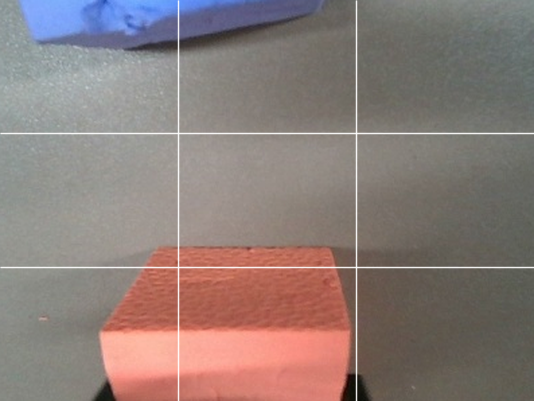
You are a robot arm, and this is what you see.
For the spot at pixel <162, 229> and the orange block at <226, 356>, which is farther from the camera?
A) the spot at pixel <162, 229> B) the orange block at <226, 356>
A
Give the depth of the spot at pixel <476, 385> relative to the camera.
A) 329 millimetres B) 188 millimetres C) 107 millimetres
B
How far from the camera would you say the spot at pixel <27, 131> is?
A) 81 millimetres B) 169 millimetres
B
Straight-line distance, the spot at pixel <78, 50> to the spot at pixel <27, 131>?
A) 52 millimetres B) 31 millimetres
B
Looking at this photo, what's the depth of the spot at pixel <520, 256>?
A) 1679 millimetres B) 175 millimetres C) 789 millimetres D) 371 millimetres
B
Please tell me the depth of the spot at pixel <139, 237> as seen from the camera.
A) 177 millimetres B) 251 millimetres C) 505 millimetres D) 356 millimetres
A
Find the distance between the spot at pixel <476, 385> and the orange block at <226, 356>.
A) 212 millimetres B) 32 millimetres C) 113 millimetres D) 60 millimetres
C
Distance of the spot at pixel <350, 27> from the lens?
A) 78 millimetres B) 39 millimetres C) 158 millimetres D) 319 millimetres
C
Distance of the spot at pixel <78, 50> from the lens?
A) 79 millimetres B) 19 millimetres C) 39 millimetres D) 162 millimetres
D
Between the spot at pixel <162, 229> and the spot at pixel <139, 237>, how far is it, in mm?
9 millimetres
